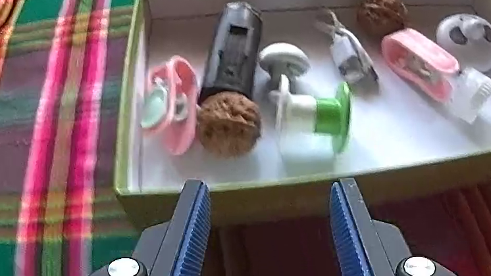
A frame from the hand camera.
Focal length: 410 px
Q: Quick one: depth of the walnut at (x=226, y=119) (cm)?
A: 17
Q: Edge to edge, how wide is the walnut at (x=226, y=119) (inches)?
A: 1
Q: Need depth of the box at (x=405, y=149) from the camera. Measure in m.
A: 0.20
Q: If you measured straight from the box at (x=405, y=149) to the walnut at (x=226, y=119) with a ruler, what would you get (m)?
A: 0.09
